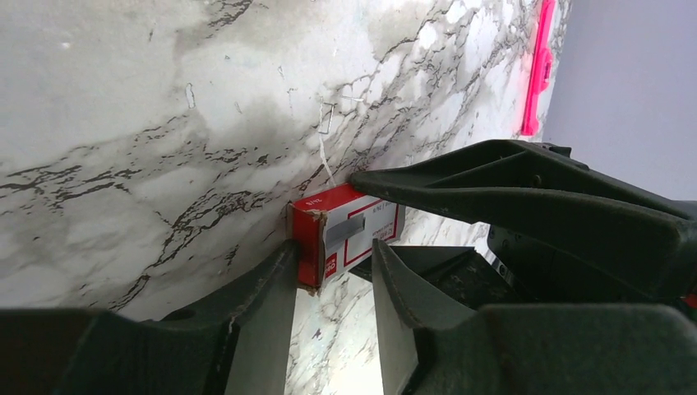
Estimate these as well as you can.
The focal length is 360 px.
The along-axis distance from the fingertips to the box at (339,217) works out to one centimetre.
With respect to the fingers, the bright pink marker is located on the right.
